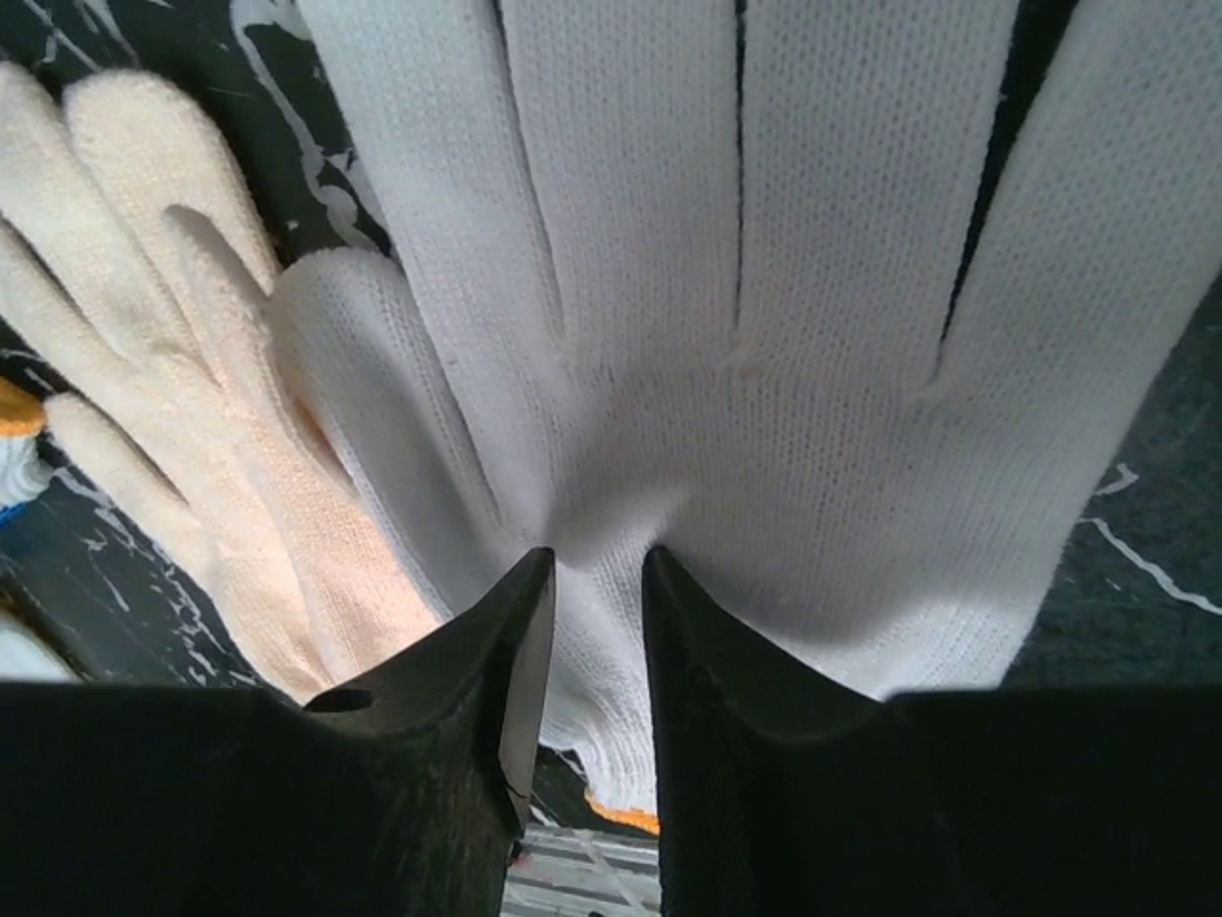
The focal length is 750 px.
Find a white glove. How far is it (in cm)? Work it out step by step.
Pixel: (631, 371)
Edges: (314, 405), (1137, 405)
Span in pixels = 1137 - 314 = 823 px
Real span ≈ 12.1 cm
Depth = focal length × real span / span in pixels = 750 × 12.1 / 823 = 11.0 cm
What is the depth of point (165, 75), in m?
0.122
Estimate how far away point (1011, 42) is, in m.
0.076
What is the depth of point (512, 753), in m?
0.094
